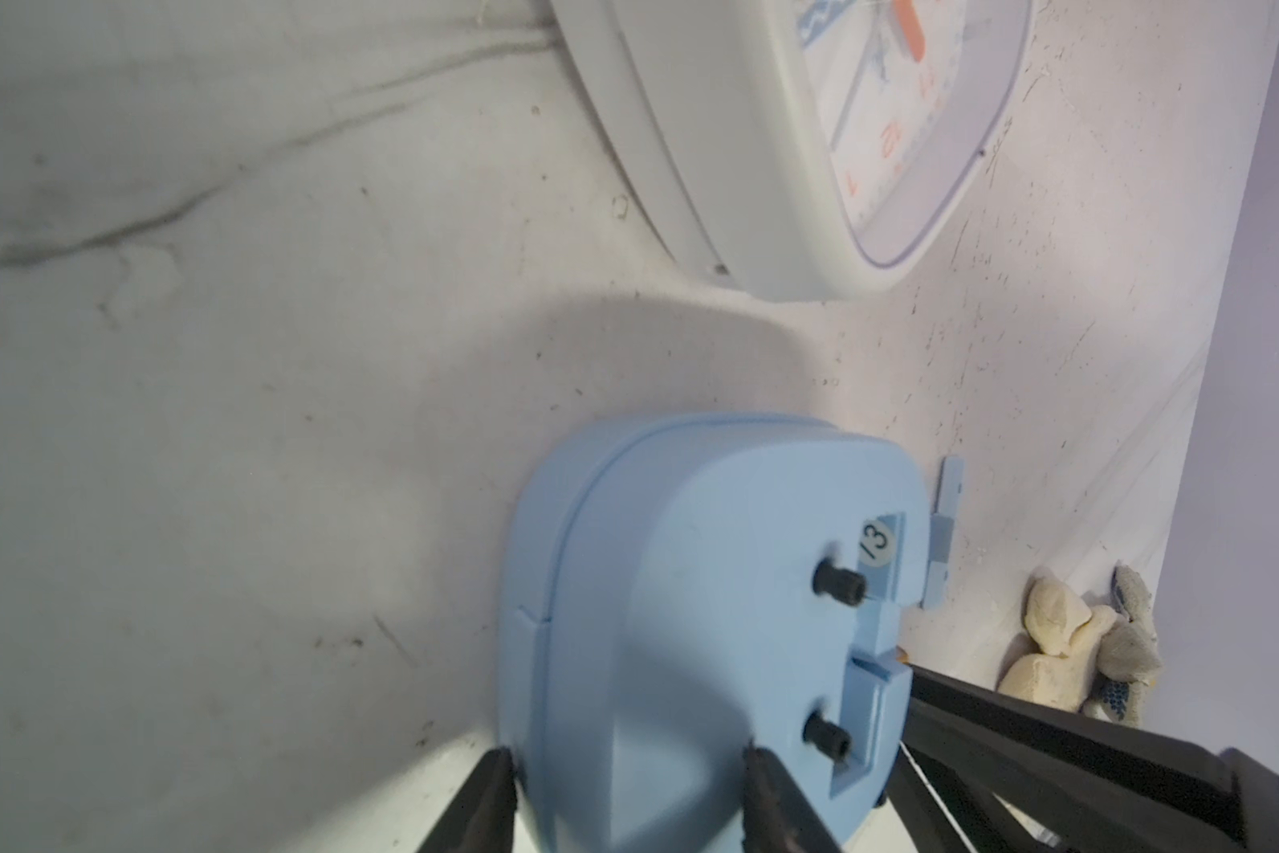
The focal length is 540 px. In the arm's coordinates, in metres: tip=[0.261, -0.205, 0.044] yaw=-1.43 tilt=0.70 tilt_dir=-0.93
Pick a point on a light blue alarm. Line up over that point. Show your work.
Light blue alarm: at (680, 650)
Going straight down, the gripper lands at: (634, 781)
Error right in the image ≈ -0.001 m
Error up in the image ≈ 0.027 m
Image right, in the arm's axes = (cos(yaw), sin(yaw)) = (cos(-1.43), sin(-1.43)) = (0.140, -0.990)
Image up, in the arm's axes = (-sin(yaw), cos(yaw)) = (0.990, 0.140)
Move = error right × image right + error up × image up = -0.001 × (0.140, -0.990) + 0.027 × (0.990, 0.140) = (0.027, 0.005) m
New position = tip + move = (0.261, -0.205) + (0.027, 0.005) = (0.288, -0.200) m
Length of the move = √(0.027² + 0.005²) = 0.027 m
Lined up before moving (within 0.02 m)? 0.027 ≥ 0.02, so no
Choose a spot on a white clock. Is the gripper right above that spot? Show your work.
White clock: at (803, 122)
Going straight down, the gripper lands at: (634, 781)
Error right in the image ≈ 0.016 m
Error up in the image ≈ 0.098 m
Image right, in the arm's axes = (cos(yaw), sin(yaw)) = (cos(-1.43), sin(-1.43)) = (0.140, -0.990)
Image up, in the arm's axes = (-sin(yaw), cos(yaw)) = (0.990, 0.140)
Move = error right × image right + error up × image up = 0.016 × (0.140, -0.990) + 0.098 × (0.990, 0.140) = (0.099, -0.002) m
New position = tip + move = (0.261, -0.205) + (0.099, -0.002) = (0.360, -0.207) m
Length of the move = √(0.099² + (-0.002)²) = 0.099 m
Lined up (within 0.02 m)? 0.099 ≥ 0.02, so no
